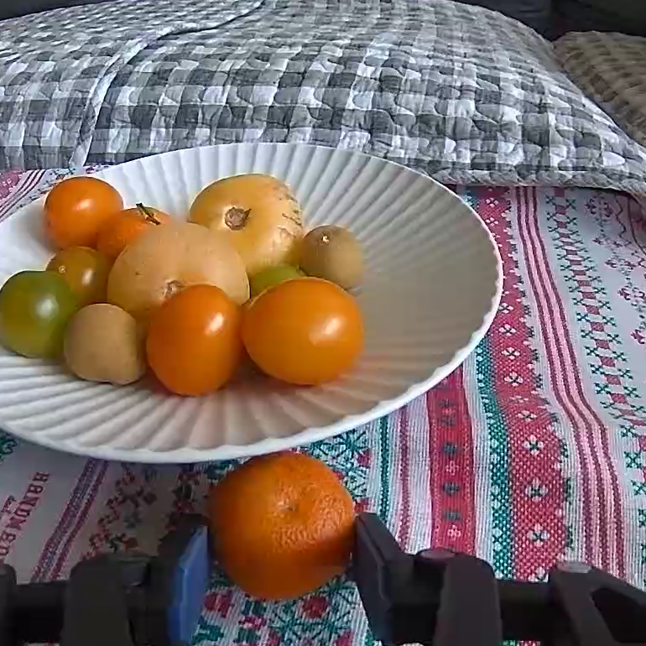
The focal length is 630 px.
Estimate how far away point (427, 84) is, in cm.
34.7
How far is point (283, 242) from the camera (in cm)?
24.2
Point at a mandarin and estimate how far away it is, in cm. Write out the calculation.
Location: (283, 533)
Edge pixels: (246, 463), (319, 588)
Apparent span = √((319 − 246)² + (588 − 463)²) = 145 px
Actual span ≈ 3.3 cm
Depth = focal length × actual span / apparent span = 630 × 3.3 / 145 = 14.3 cm
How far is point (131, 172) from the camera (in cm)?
29.7
